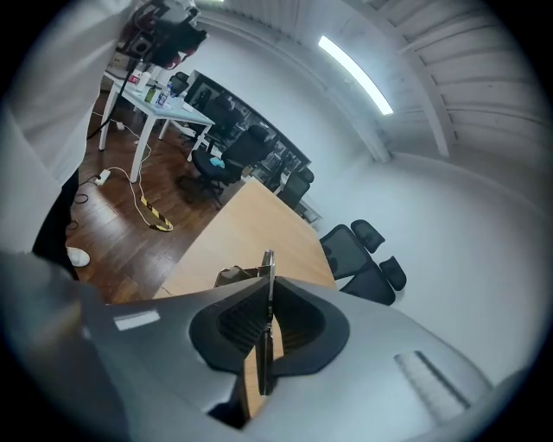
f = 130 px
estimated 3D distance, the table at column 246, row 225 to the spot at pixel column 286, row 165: 5.6ft
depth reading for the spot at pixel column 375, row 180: 5.1ft
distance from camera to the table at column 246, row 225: 1.5ft
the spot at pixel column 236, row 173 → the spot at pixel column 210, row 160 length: 1.0ft
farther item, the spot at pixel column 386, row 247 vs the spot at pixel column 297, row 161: the spot at pixel column 297, row 161
